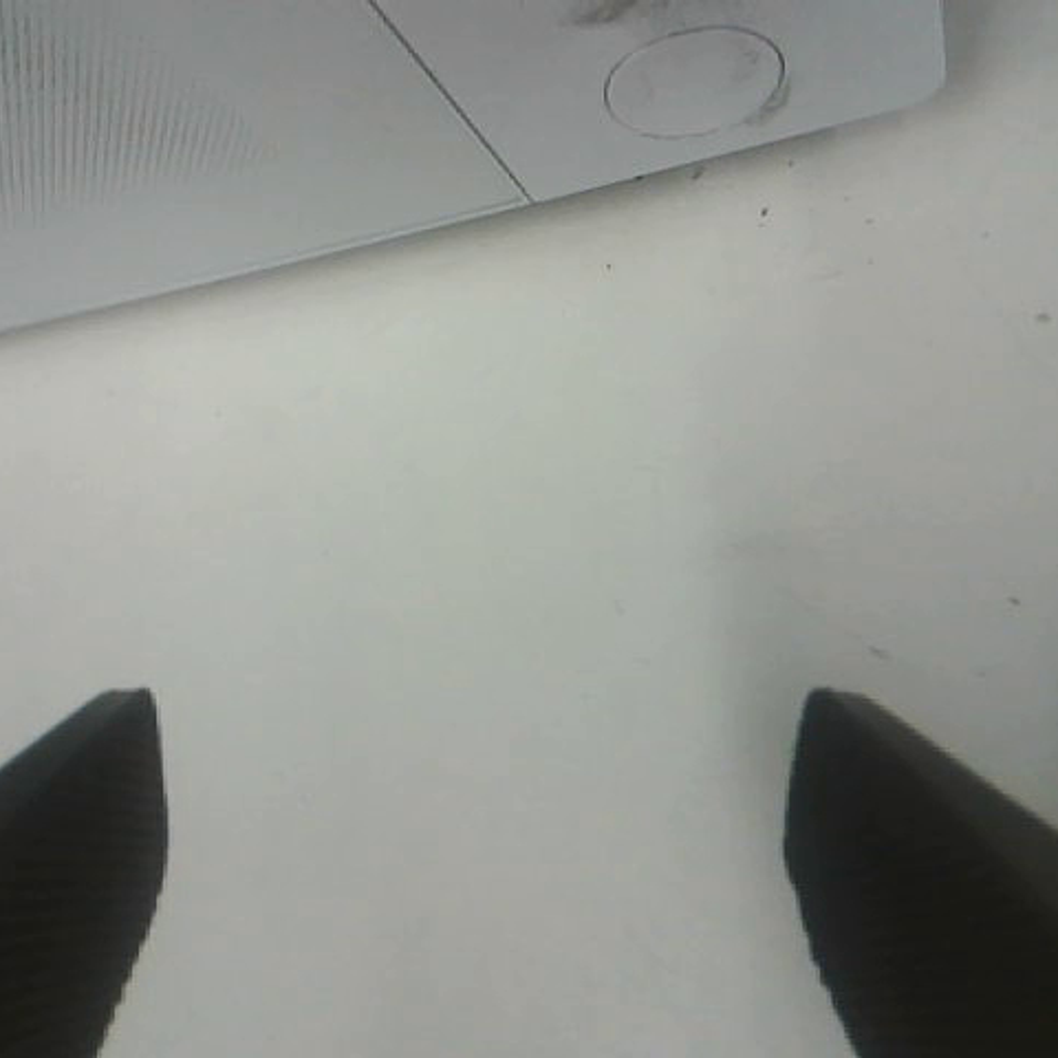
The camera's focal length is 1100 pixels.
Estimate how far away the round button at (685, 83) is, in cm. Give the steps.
Actual size: about 3.6 cm
Endpoints: (604, 98), (780, 67)
Apparent size = sqrt((780 - 604)^2 + (98 - 67)^2) = 179 px
Depth = focal length * actual size / apparent size = 1100 * 3.6 / 179 = 22.1 cm
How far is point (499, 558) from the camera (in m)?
0.274
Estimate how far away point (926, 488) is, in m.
0.240
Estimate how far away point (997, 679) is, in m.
0.226
